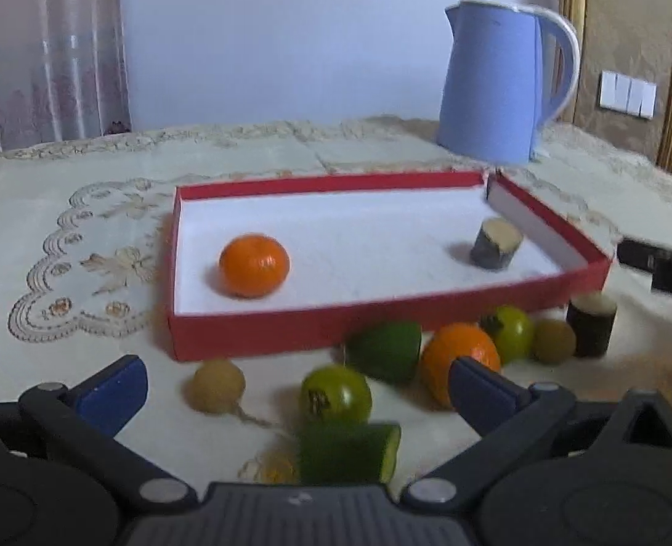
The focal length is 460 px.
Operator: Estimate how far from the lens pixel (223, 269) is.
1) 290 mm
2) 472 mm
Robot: 1) 290 mm
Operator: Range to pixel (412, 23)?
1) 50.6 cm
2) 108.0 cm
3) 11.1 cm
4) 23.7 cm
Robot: 2) 108.0 cm
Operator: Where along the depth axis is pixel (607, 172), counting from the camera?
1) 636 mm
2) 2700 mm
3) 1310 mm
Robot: 1) 636 mm
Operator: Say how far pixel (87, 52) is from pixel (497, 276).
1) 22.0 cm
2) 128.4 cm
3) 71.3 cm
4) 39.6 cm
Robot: 2) 128.4 cm
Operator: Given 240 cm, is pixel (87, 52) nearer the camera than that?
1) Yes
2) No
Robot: 1) Yes
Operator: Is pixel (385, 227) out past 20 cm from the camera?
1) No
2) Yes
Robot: 2) Yes
